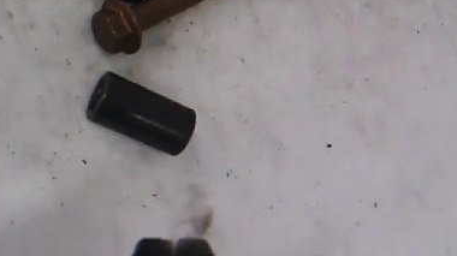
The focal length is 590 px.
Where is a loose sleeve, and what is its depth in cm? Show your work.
Pixel: (141, 113)
Opposite edges: (93, 93), (191, 135)
Size in pixels = sqrt((191 - 93)^2 + (135 - 93)^2) = 107 px
True size ≈ 3.6 cm
Depth = focal length * true size / size in pixels = 590 * 3.6 / 107 = 19.9 cm
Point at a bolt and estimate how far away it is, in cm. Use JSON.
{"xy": [173, 3], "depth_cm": 21.2}
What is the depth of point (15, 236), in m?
0.185
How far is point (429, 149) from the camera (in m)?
0.260
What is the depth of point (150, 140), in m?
0.198
